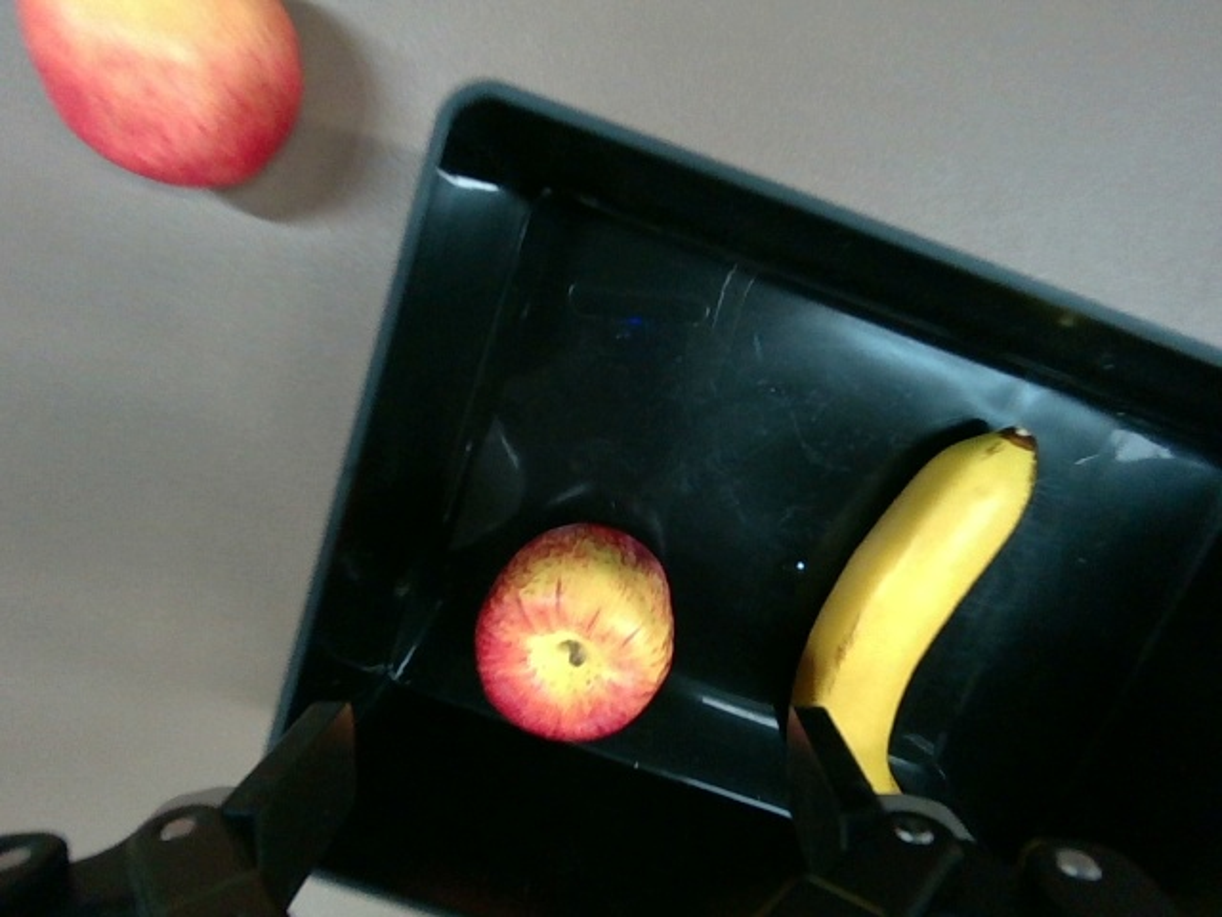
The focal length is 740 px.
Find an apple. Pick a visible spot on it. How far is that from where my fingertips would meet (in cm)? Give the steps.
Where the fingertips would meet: pixel (570, 746), depth ≈ 16.4 cm
Apple: pixel (575, 625), depth ≈ 24.8 cm
Forward = object depth − fingertip depth = 24.8 − 16.4 = 8.4 cm
Right of the fingertips ≈ -0.4 cm
Down from the fingertips ≈ -0.9 cm
Straight-line distance = √(forward² + right² + down²) = √(8.4² + (-0.4)² + (-0.9)²) = 8.5 cm
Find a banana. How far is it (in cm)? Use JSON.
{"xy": [944, 530], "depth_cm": 26.4}
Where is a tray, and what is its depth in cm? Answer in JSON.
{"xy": [659, 344], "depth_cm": 28.9}
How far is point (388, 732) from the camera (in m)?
0.302
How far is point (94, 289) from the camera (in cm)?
29.8
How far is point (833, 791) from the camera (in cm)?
11.9
